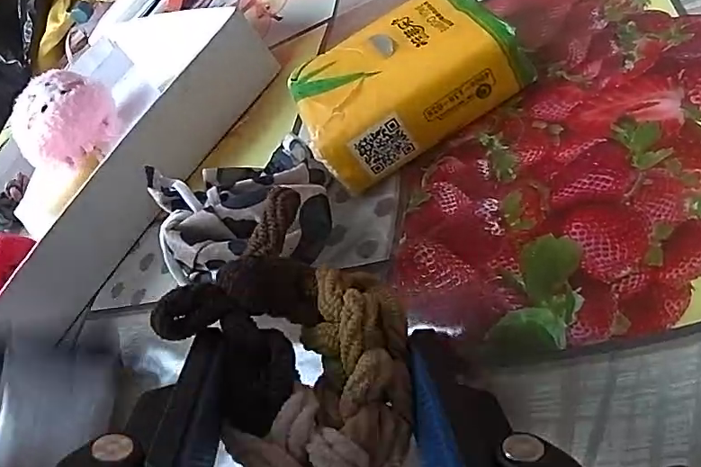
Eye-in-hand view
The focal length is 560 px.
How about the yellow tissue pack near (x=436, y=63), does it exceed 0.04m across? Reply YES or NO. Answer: YES
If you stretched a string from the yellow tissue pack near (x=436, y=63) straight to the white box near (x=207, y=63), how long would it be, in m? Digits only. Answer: 0.14
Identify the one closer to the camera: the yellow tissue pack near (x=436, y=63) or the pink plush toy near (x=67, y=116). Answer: yellow tissue pack
